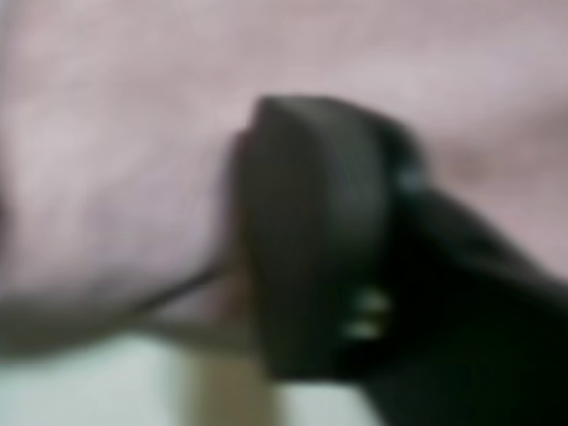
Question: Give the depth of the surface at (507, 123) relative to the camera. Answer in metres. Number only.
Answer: 0.148

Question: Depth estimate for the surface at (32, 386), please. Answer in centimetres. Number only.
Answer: 11.8

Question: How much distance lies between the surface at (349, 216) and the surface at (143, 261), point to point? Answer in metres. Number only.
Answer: 0.042

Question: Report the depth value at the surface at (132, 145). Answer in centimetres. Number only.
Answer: 11.8

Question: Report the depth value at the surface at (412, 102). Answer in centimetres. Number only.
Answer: 14.0

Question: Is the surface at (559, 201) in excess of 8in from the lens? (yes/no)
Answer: no

